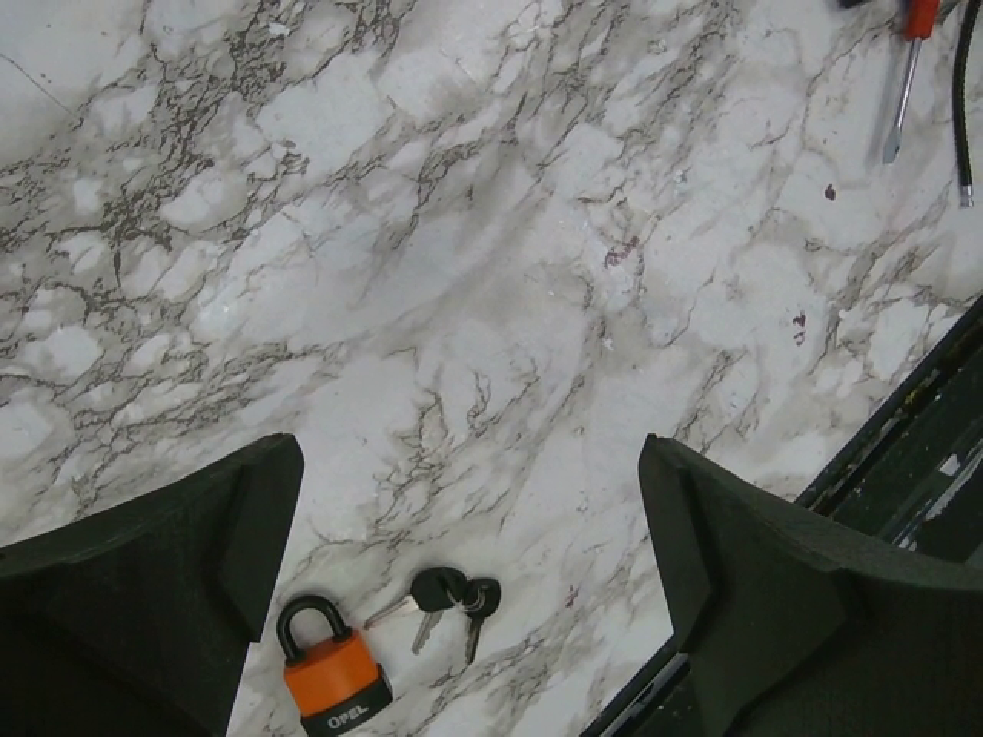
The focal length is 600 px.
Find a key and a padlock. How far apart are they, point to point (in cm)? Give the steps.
Key: at (483, 598), depth ≈ 33.4 cm
Padlock: at (335, 682), depth ≈ 30.5 cm
Gap across the image ≈ 8.2 cm
Depth gap = 33.4 - 30.5 = 2.9 cm
Straight-line distance = sqrt(gap across the image^2 + depth gap^2) = sqrt(8.2^2 + 2.9^2) = 8.7 cm
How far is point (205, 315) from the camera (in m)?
0.28
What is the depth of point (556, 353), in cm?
33.3
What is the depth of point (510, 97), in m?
0.30
